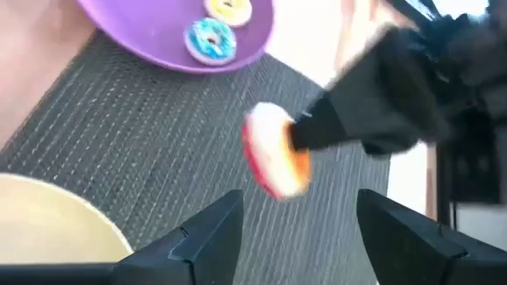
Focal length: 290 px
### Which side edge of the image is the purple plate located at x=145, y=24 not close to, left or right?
right

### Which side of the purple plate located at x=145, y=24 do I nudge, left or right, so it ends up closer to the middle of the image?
left

